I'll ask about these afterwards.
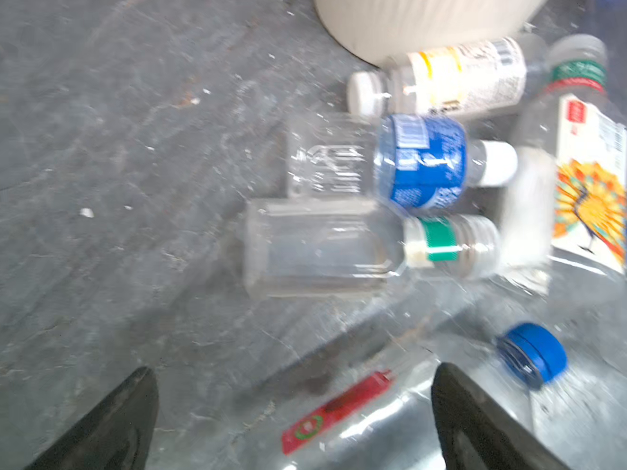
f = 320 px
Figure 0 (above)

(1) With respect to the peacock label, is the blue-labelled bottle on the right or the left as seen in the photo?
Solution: left
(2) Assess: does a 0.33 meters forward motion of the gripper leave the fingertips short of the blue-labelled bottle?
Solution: no
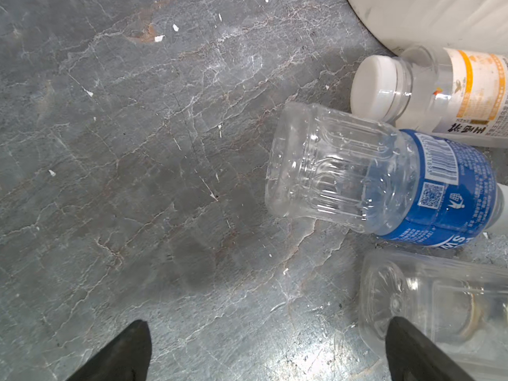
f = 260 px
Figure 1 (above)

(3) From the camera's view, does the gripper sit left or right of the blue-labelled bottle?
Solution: left
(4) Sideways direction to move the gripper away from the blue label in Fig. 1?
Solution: left
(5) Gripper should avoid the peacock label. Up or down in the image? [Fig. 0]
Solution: down
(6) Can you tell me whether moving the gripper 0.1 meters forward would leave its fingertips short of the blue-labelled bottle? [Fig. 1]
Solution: no
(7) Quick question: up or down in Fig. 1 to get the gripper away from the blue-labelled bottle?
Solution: down
